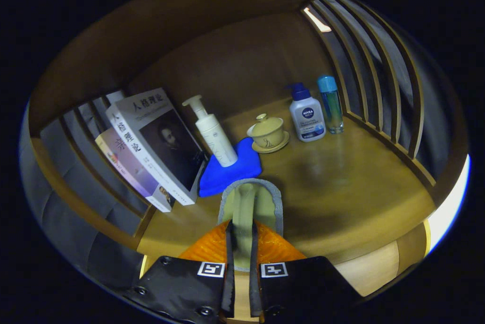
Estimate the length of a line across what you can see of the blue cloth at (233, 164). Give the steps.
True size ≈ 13.2 cm
Edge pixels: (199, 180), (258, 153)
Apparent size = sqrt((258 - 199)^2 + (180 - 153)^2) = 65 px
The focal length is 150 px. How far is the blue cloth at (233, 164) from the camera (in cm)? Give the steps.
Distance = focal length * true size / apparent size = 150 * 13.2 / 65 = 30.5 cm
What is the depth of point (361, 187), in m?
0.169
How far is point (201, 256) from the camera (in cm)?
7.4
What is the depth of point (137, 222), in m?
0.260
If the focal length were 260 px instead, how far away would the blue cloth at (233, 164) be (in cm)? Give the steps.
Distance = focal length * true size / apparent size = 260 * 13.2 / 65 = 52.8 cm
